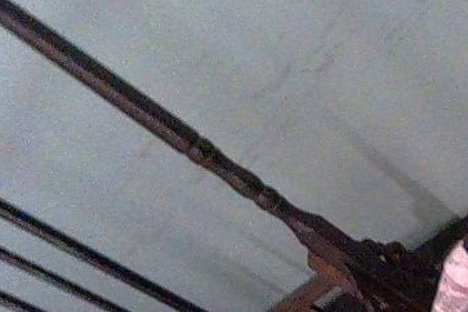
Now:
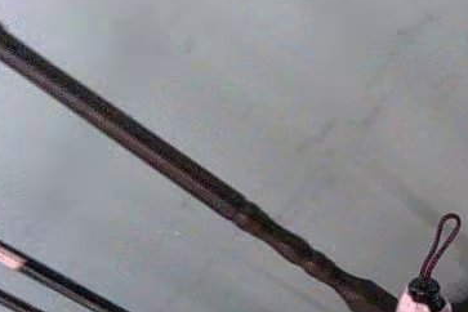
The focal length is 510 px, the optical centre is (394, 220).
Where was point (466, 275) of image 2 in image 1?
[418, 222]
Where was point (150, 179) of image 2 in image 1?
[107, 126]
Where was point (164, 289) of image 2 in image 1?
[125, 238]
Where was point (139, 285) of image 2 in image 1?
[100, 234]
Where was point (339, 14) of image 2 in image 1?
out of view
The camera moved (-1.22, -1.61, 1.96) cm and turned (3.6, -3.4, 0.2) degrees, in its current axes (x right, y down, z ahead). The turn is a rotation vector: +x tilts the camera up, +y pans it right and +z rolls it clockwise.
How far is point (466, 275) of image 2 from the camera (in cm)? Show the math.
Same point in image 1: (418, 222)
Lens distortion: small
With the camera's turn undone = (418, 222) rotated by (-3.6, 3.4, -0.2) degrees = (449, 254)
Shift in y = 254 - 275 = -21 px
Pixels from centre = 254 - 220 = 34 px
Depth = (focal length * move down - pixels from centre * move ahead) / shift = (510 * (-1.61) - 34 * 1.96) / (-21) = (-821.1 - 66.64) / (-21) = -887.74 / (-21) = 42.3 cm
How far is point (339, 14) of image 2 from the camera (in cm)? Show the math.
Same point in image 1: out of view, so can't triangulate
Depth ≈ 29.2 cm
